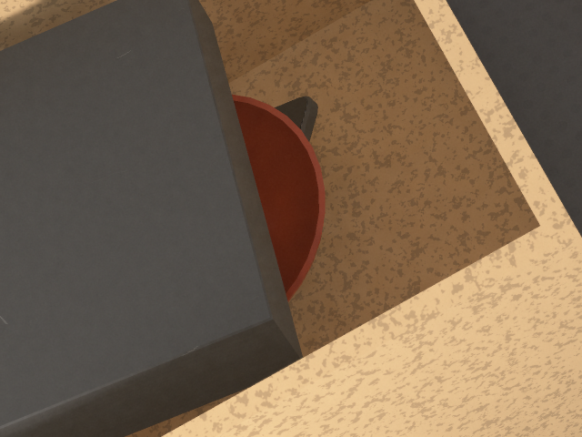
In camera coordinates, the spot at 402,199 has a depth of 0.96 meters.
The spot at 341,23 is at a depth of 1.02 meters.
Comparing the spot at 374,116 and the spot at 150,414, the more distant object is the spot at 374,116.
Looking through the camera, the spot at 299,39 is about 1.02 meters away.
